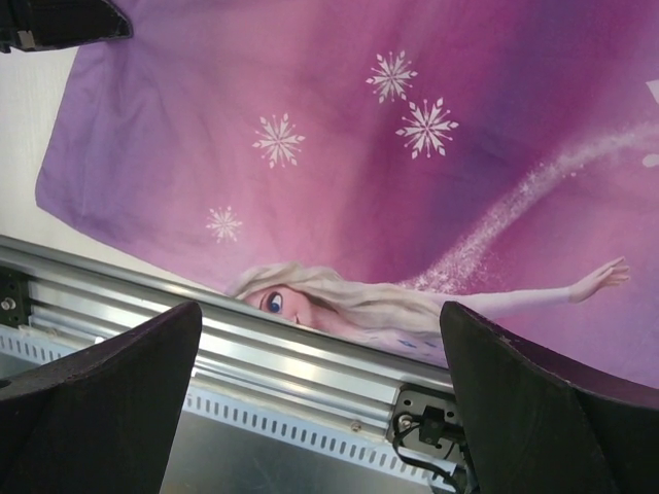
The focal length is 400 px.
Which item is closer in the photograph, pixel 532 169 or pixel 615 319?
pixel 532 169

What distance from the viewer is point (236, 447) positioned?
45.6cm

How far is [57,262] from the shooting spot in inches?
16.32

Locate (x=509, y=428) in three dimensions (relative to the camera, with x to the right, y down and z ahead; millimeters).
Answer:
(42, 42, 94)

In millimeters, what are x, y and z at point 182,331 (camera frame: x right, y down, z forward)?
(-47, 26, 129)

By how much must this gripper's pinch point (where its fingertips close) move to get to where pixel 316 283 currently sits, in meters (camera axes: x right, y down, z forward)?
(-0.008, 0.009, 0.209)

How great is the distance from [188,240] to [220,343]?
113 millimetres

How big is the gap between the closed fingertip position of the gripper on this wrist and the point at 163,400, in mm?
60

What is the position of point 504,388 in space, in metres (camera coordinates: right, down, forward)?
(0.042, 0.033, 0.097)

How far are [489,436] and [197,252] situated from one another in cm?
31.6

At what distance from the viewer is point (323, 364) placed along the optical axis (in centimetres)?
39.3

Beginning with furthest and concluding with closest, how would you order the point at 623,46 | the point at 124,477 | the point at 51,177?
the point at 51,177, the point at 623,46, the point at 124,477

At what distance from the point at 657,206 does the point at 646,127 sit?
5.7 centimetres

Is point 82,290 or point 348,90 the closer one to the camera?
point 348,90

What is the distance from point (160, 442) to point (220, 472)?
43.0 centimetres

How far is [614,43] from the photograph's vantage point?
254mm

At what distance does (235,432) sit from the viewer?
0.448 m

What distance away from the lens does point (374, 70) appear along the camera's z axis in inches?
11.33

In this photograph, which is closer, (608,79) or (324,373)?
(608,79)

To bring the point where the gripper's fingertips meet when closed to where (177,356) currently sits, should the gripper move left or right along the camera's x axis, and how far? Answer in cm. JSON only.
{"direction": "left", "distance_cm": 4.3}

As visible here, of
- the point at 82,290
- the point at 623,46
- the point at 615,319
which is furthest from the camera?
the point at 82,290

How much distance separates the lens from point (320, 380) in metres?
0.400

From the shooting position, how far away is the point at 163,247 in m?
0.377

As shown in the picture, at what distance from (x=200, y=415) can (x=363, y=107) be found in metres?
0.369

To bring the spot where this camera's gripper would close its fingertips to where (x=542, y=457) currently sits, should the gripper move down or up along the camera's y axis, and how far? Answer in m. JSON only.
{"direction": "down", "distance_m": 0.022}

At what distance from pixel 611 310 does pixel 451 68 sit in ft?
0.734

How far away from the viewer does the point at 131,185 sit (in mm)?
360
